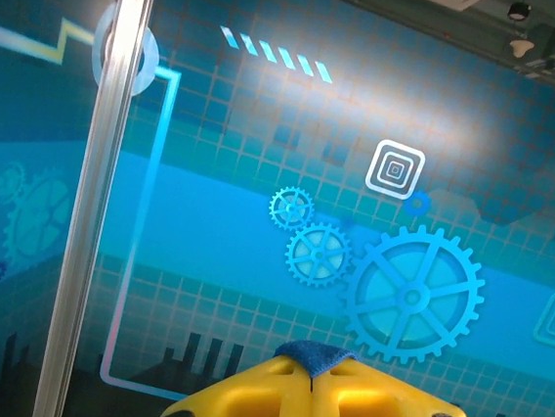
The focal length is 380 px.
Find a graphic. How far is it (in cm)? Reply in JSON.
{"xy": [411, 299], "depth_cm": 74.2}
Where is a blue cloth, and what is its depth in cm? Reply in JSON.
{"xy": [319, 357], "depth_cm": 8.4}
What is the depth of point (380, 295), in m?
0.737
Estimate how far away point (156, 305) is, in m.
0.711
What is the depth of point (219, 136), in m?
0.645
